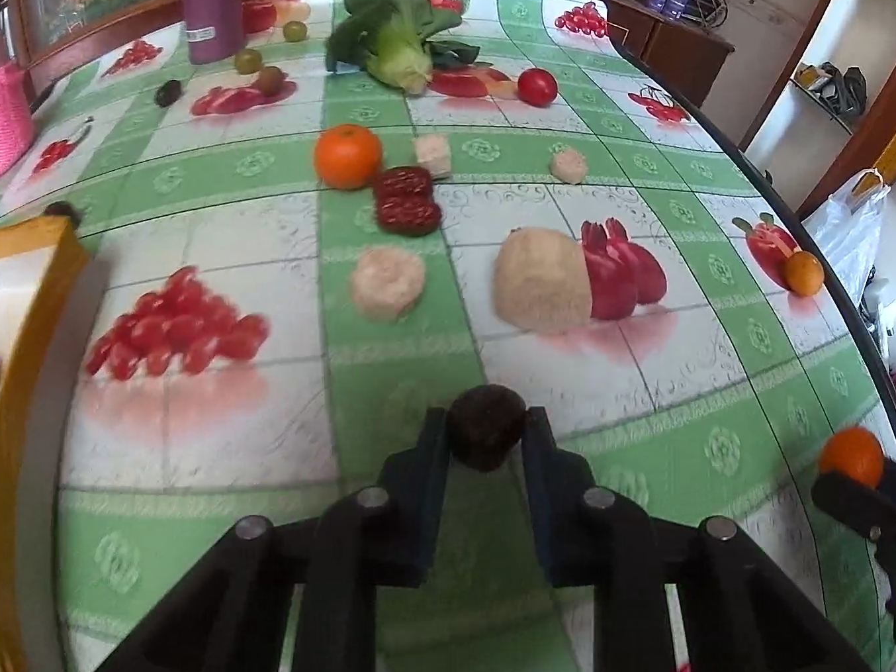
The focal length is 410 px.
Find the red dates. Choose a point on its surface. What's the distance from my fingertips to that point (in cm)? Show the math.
Where the fingertips would meet: pixel (482, 420), depth ≈ 13.1 cm
Red dates: pixel (403, 183), depth ≈ 18.1 cm
Forward = object depth − fingertip depth = 18.1 − 13.1 = 5.0 cm
Right of the fingertips ≈ -3.7 cm
Down from the fingertips ≈ -9.6 cm
Distance = √(forward² + right² + down²) = √(5.0² + (-3.7)² + (-9.6)²) = 11.4 cm
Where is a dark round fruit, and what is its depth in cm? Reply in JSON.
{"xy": [487, 445], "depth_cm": 11.3}
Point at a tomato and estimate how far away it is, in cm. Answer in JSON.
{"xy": [538, 87], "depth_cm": 27.0}
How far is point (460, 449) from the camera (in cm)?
11.6
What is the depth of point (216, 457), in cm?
11.3
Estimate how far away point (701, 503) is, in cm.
13.6
